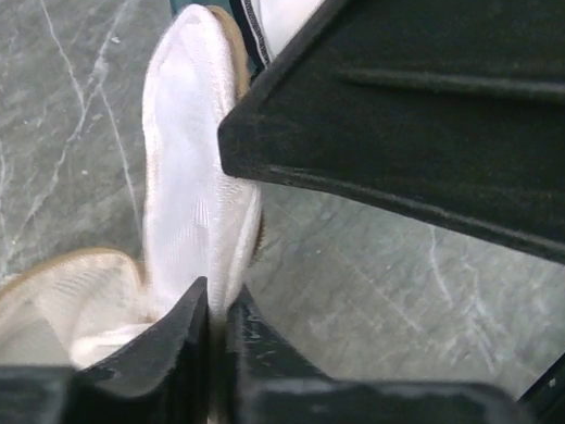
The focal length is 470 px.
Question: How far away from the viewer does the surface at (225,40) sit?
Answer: ~122 millimeters.

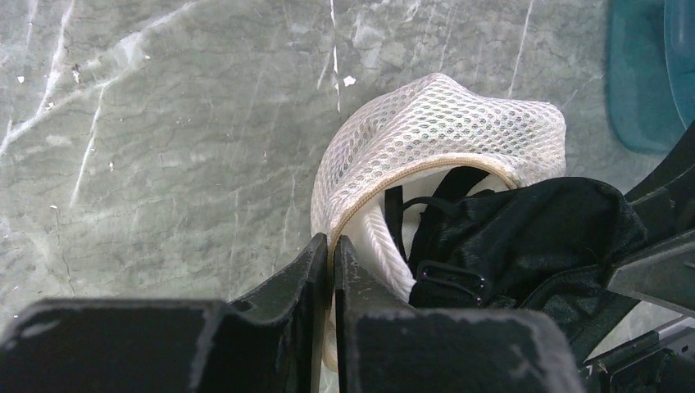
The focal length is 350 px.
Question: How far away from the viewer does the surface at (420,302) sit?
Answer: ~137 millimeters.

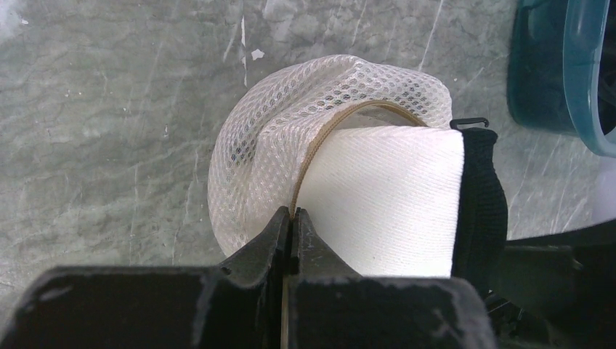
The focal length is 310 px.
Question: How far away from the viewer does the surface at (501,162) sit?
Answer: ~360 millimeters.

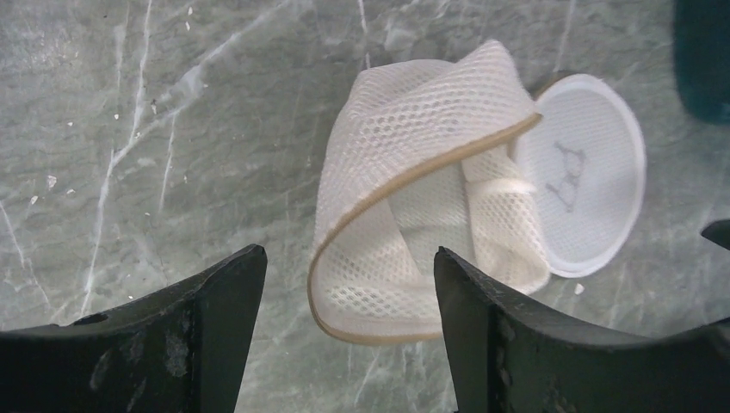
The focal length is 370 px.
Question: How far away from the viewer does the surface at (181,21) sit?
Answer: ~217 millimeters.

